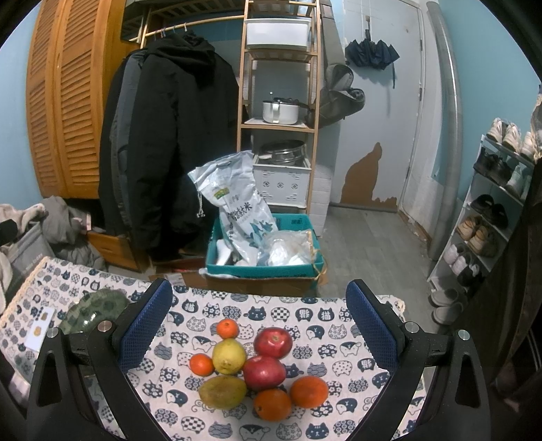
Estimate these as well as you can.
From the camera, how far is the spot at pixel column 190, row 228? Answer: The spot at pixel column 190, row 228 has a depth from the camera of 747mm.
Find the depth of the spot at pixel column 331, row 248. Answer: The spot at pixel column 331, row 248 is at a depth of 1289mm.
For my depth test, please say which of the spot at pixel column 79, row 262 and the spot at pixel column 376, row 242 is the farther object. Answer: From the camera's viewpoint, the farther of the spot at pixel column 79, row 262 and the spot at pixel column 376, row 242 is the spot at pixel column 376, row 242.
